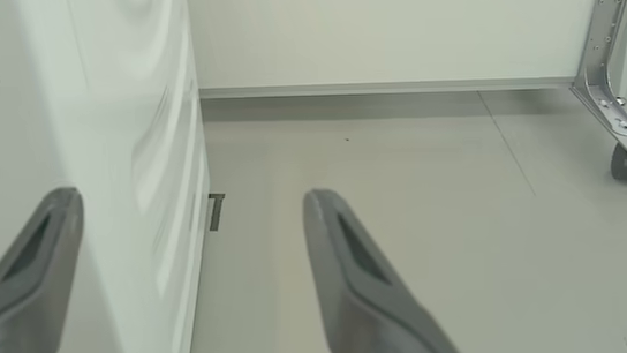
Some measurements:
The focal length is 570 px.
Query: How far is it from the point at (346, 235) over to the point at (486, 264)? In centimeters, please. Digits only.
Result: 72.7
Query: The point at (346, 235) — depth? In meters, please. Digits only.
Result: 0.106
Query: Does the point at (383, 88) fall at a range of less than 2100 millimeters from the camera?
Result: yep
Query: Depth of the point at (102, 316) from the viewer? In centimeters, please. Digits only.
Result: 34.7
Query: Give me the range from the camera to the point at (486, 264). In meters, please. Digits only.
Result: 0.795
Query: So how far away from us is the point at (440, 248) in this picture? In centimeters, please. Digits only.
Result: 81.7
